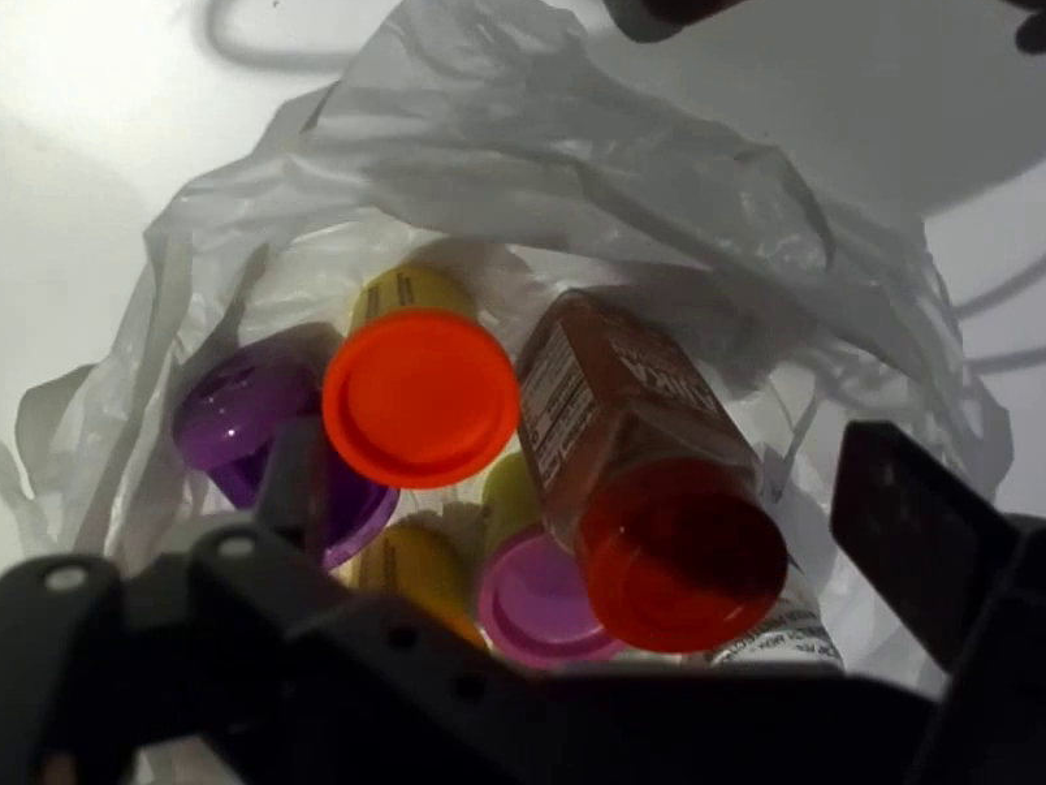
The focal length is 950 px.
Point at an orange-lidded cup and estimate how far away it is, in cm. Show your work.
Location: (420, 379)
Endpoints: (340, 347), (515, 423)
Apparent span = sqrt((515 - 340)^2 + (423 - 347)^2) = 191 px
True span: about 4.9 cm
Depth = focal length * true span / apparent span = 950 * 4.9 / 191 = 24.4 cm
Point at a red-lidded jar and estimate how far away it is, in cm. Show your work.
Location: (640, 454)
Endpoints: (547, 523), (730, 421)
Apparent span = sqrt((730 - 547)^2 + (523 - 421)^2) = 210 px
True span: about 5.1 cm
Depth = focal length * true span / apparent span = 950 * 5.1 / 210 = 23.1 cm
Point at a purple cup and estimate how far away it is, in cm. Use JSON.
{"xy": [541, 626], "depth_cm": 27.9}
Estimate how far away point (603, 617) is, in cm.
21.1
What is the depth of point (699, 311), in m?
0.288
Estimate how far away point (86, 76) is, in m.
0.262
